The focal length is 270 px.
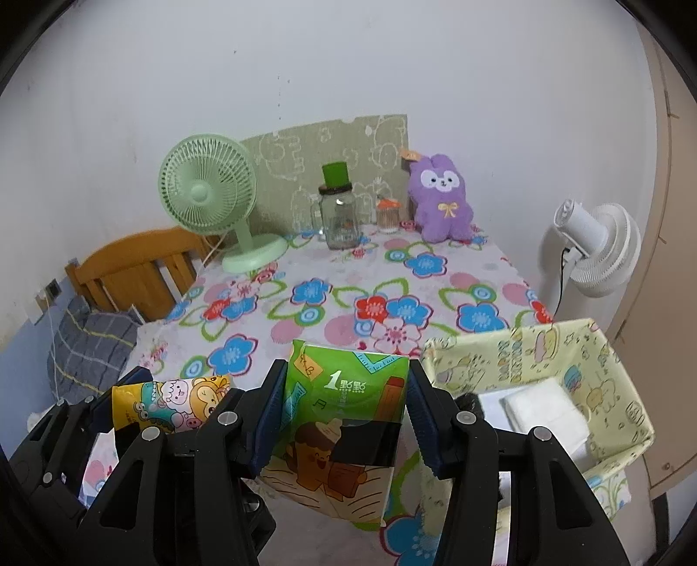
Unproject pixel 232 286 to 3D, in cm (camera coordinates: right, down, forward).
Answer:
(-24.0, -2.6, 53.3)

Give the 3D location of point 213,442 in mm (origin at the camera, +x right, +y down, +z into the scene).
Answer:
(-38, 41, 62)

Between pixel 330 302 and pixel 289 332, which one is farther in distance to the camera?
pixel 330 302

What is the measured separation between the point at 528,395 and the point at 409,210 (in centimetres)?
55.0

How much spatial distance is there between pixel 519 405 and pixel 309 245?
0.546 metres

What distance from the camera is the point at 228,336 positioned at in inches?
15.92

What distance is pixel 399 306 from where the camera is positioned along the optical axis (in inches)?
16.00

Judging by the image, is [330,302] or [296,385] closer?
[296,385]

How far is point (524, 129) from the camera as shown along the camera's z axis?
1.602 feet

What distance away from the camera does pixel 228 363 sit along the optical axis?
0.357 metres

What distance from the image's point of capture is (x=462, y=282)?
1.409 feet

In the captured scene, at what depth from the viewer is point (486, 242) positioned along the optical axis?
0.532m

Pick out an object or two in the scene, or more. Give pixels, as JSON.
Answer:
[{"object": "white floor fan", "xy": [597, 248]}]

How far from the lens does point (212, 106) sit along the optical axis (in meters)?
0.492

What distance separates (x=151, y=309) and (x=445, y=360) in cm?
107.0

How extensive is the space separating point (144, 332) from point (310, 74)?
32.39 inches

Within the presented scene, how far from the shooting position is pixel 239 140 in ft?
1.827

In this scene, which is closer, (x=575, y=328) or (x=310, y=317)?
(x=575, y=328)
